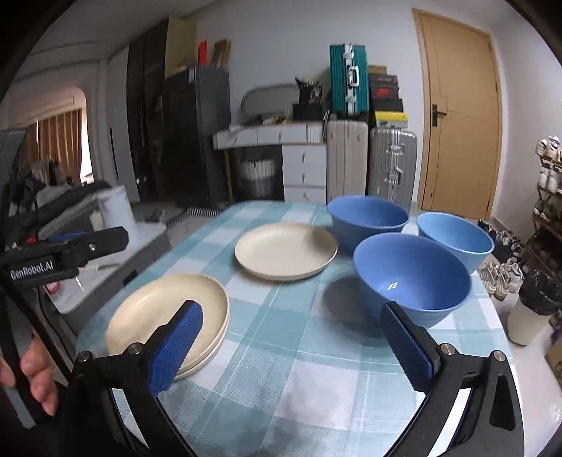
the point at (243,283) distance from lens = 35.4cm
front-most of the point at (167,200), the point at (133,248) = the point at (133,248)
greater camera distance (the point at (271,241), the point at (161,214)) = the point at (161,214)
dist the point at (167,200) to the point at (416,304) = 262.9cm
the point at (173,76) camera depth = 136.7cm
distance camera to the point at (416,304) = 27.5cm
